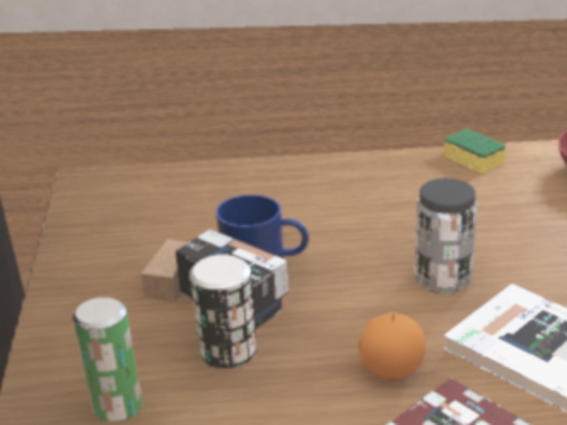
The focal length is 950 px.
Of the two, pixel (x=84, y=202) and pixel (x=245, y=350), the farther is pixel (x=84, y=202).
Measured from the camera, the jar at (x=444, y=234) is one thousand one hundred seventy millimetres away.
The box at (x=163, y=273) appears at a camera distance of one thousand two hundred twenty-two millimetres.
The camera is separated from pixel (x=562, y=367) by one thousand forty-six millimetres.
